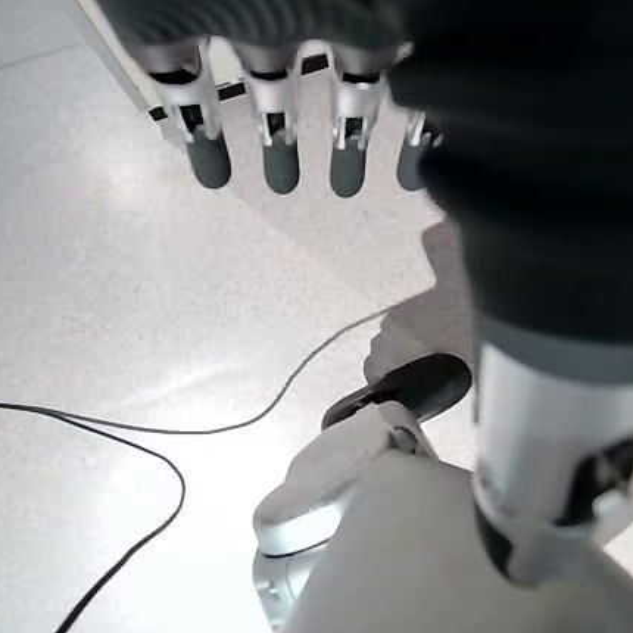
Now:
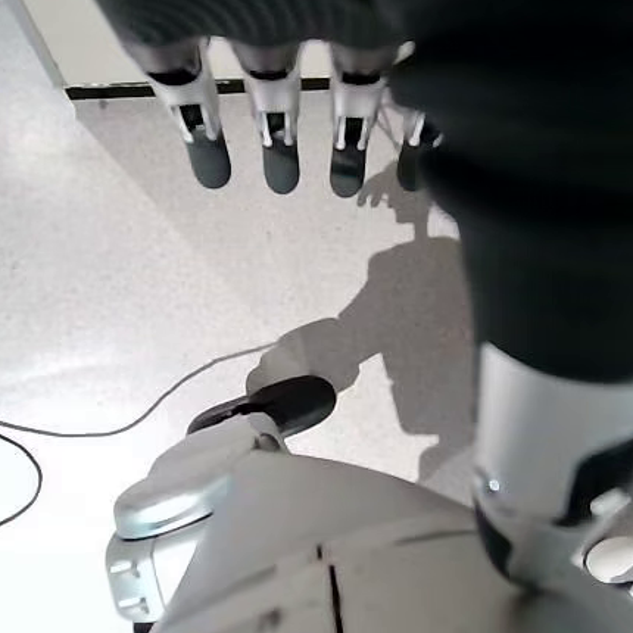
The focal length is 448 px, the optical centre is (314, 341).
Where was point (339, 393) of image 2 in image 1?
[471, 367]
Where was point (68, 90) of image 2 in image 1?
[151, 112]
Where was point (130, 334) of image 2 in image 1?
[249, 337]
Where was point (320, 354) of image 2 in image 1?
[442, 329]
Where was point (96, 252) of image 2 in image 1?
[204, 263]
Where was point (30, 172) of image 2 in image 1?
[133, 199]
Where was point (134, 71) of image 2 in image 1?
hidden
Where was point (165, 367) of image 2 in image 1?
[287, 364]
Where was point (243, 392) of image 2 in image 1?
[365, 381]
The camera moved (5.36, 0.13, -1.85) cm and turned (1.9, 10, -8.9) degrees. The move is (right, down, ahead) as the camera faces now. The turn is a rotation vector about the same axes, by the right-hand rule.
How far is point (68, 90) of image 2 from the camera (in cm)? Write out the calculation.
Same point in image 1: (151, 112)
Lens distortion: small
With the camera's turn undone = (151, 112) rotated by (-1.9, -10, 8.9) degrees = (100, 84)
Disparity in x = 100 - 68 = 32 px
Pixels from centre = 100 - 314 = -214 px
Depth = (focal length · move right - pixels from centre · move ahead) / disparity = (448 · 5.36 - (-214) · (-1.85)) / 32 = (2401.28 - 395.9) / 32 = 2005.38 / 32 = 62.7 cm
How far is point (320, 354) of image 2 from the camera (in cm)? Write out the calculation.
Same point in image 1: (442, 329)
Lens distortion: small
With the camera's turn undone = (442, 329) rotated by (-1.9, -10, 8.9) degrees = (360, 357)
Disparity in x = 360 - 320 = 40 px
Pixels from centre = 360 - 314 = 46 px
Depth = (focal length · move right - pixels from centre · move ahead) / disparity = (448 · 5.36 - 46 · (-1.85)) / 40 = (2401.28 - (-85.1)) / 40 = 2486.38 / 40 = 62.2 cm
